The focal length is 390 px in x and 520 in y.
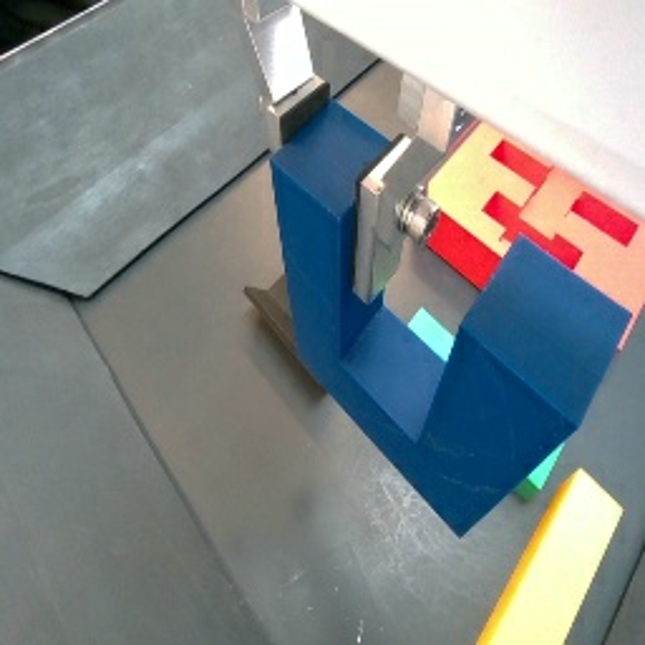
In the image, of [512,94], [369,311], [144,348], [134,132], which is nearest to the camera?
[512,94]

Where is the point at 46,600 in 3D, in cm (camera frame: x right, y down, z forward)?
(-17.5, 13.7, 25.4)

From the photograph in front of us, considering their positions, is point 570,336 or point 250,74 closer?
point 570,336

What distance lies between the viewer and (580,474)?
0.332m

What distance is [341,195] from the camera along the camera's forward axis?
0.386 feet

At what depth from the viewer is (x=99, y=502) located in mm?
317

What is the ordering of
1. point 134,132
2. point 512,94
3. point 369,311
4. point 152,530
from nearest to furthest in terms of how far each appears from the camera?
1. point 512,94
2. point 369,311
3. point 152,530
4. point 134,132

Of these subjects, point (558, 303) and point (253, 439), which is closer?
point (558, 303)

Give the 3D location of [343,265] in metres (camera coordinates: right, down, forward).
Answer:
(0.009, -0.014, 0.130)

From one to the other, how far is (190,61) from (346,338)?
0.478 m

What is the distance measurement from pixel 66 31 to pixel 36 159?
0.397 ft

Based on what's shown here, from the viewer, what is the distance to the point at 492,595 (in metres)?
0.329

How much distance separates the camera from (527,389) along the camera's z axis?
0.298 feet

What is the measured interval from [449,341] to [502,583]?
0.550 ft

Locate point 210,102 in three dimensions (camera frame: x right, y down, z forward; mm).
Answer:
(-142, -224, 530)

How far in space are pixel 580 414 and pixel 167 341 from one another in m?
0.423

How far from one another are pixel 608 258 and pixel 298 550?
0.382 m

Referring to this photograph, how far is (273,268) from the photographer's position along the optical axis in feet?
1.587

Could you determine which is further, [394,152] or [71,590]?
[71,590]

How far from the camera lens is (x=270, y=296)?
0.455m

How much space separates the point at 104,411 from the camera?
381 mm

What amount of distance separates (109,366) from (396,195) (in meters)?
0.414

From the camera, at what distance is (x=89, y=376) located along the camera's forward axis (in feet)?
1.319
